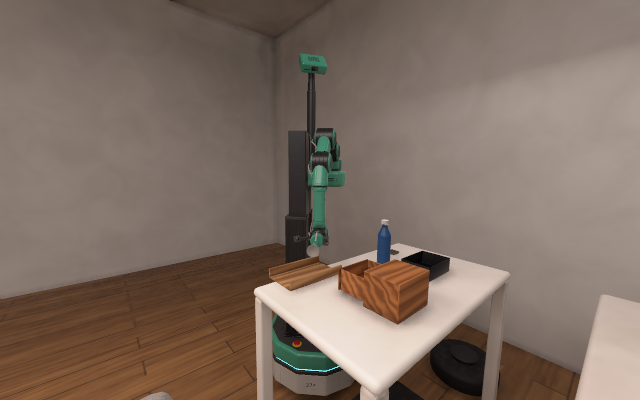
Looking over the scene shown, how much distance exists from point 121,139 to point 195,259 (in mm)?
1555

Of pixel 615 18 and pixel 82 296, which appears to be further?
pixel 82 296

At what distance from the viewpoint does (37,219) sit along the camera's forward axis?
2.334 m

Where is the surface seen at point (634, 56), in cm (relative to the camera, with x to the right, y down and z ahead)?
(152.1, -69.4, 125.9)

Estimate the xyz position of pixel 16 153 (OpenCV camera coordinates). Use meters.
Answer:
(-2.582, -0.396, 2.214)

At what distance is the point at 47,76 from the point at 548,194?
395.7 centimetres

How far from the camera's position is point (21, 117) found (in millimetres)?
2211

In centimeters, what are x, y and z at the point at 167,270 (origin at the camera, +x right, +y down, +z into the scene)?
(-169.7, 78.5, 289.6)

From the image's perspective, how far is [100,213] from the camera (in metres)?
2.611

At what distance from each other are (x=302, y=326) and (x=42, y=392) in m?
1.626

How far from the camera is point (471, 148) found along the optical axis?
183.6 cm

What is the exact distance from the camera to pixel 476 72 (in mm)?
1777

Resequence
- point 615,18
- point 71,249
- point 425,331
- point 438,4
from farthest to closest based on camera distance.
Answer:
point 71,249 > point 438,4 > point 615,18 > point 425,331

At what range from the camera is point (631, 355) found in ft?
2.059

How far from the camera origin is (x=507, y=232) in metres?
1.709

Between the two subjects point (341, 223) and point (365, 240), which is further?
point (341, 223)

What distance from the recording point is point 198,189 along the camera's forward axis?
3185 millimetres

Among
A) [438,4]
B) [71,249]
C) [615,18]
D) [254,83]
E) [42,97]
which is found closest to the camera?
[615,18]

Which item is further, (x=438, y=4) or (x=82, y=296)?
(x=82, y=296)

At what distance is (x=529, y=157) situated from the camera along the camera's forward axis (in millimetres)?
1593

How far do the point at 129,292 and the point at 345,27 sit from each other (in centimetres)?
329.4

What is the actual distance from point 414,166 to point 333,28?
1777 millimetres

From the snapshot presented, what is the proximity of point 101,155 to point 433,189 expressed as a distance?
312.1cm
